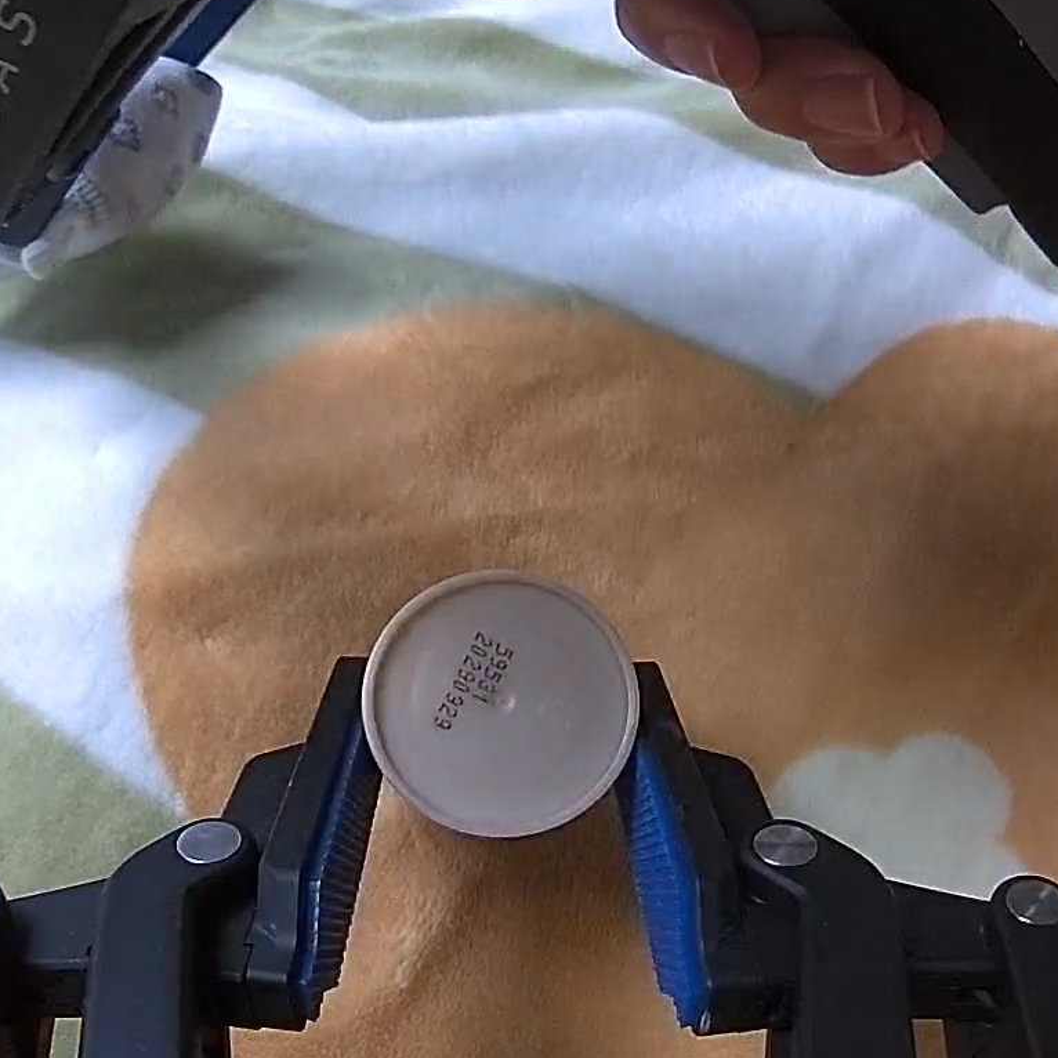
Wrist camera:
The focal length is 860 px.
Prompt: How much is the width of the small round grey container at (497, 703)? (in mm) No need to be exact. Tell me briefly.
Response: It measures about 34 mm.

Prompt: For the sock at (123, 177) and the small round grey container at (497, 703), whose distance to the camera is larger? Tell me briefly.
Response: The farther one is the sock.

Prompt: Compute the norm of the vector from the small round grey container at (497, 703) to the sock at (123, 177). (in mm) No need to be exact. Tell me briefly.
Response: Roughly 129 mm in a straight line.

